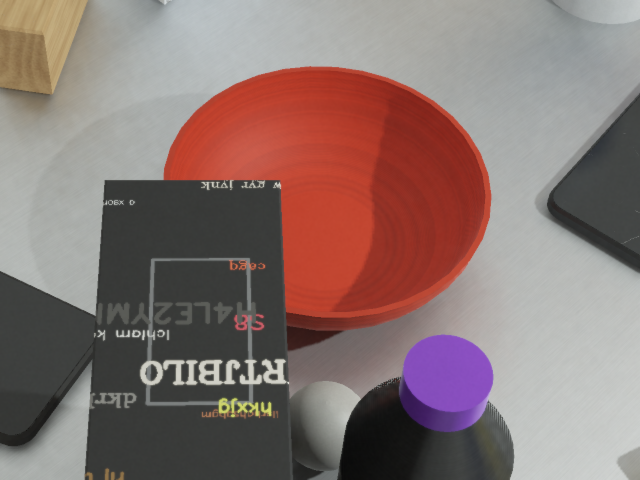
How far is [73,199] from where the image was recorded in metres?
0.674

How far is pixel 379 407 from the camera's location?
0.453 m

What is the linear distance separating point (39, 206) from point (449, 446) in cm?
31.4

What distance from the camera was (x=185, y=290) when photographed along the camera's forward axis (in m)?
0.430

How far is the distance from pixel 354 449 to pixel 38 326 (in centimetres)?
21.7

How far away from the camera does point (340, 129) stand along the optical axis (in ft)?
2.261

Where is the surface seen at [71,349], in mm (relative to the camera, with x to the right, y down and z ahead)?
(-117, 51, 608)

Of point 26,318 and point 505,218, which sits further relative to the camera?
point 505,218

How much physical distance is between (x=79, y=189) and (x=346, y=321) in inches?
7.07

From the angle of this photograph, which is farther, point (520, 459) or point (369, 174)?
point (369, 174)

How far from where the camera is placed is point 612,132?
0.716 meters

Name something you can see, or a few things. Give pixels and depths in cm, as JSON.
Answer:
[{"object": "bowl", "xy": [348, 187], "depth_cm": 68.5}]

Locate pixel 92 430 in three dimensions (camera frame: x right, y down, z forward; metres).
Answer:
(-0.070, 0.058, 0.395)

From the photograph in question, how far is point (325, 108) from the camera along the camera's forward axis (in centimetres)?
68.7

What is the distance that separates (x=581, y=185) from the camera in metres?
0.691

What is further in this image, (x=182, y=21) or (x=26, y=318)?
(x=182, y=21)

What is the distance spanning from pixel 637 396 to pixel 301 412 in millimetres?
171

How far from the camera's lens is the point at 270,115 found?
681 mm
